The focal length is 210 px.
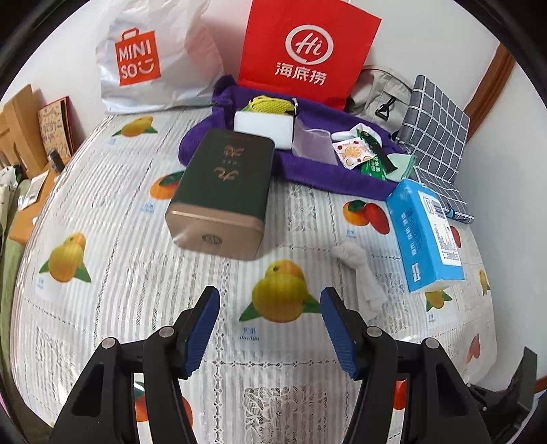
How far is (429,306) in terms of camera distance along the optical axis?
0.223m

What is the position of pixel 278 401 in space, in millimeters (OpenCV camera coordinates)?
(7, 144, 144)

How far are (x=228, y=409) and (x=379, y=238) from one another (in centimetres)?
26.9

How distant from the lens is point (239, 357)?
0.158 m

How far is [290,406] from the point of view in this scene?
0.469 feet

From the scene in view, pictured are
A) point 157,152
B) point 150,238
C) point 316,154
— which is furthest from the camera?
point 316,154

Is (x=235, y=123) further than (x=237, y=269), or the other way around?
(x=235, y=123)

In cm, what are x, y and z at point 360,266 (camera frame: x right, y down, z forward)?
(10.3, 3.3, 22.1)

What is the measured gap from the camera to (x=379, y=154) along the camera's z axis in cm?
31.4

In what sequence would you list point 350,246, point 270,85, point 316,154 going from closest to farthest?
point 350,246
point 316,154
point 270,85

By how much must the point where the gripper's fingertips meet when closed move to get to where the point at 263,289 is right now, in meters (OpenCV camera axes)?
(-0.006, 0.015, 0.064)

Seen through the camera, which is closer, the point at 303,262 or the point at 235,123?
the point at 303,262

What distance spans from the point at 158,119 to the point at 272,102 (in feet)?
0.660

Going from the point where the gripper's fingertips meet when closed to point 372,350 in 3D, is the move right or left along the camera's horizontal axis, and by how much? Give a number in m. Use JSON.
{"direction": "right", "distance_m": 0.039}

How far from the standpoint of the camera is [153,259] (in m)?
0.183

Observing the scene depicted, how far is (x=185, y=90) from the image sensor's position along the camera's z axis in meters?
0.274

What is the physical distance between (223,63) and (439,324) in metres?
0.589

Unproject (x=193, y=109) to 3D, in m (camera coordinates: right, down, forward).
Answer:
(-0.140, -0.236, 0.316)

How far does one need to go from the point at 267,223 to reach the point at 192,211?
10.0 cm

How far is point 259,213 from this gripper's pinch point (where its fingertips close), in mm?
62

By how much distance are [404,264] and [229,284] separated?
229 millimetres

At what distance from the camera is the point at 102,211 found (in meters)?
0.191

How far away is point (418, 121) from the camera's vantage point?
29.8cm

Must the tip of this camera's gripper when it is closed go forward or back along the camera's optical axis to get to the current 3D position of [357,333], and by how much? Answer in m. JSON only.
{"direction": "back", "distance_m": 0.055}

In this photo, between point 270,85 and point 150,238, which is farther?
point 270,85

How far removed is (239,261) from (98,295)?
153mm

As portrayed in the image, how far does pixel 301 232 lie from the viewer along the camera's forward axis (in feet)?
0.775
